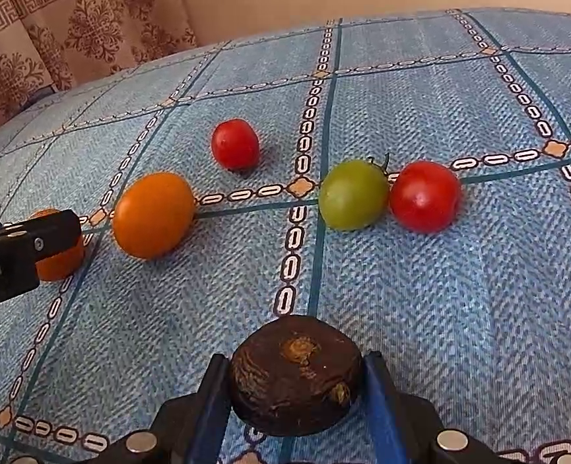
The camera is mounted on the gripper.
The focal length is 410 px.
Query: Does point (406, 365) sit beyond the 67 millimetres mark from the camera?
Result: yep
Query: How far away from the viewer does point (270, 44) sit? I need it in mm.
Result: approx. 367 millimetres
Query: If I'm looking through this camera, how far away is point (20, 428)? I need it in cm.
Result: approx. 13.7 centimetres
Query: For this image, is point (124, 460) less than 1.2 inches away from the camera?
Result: nope
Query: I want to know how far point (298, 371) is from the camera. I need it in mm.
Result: approx. 103 millimetres
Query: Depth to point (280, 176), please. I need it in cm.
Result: approx. 20.4 centimetres
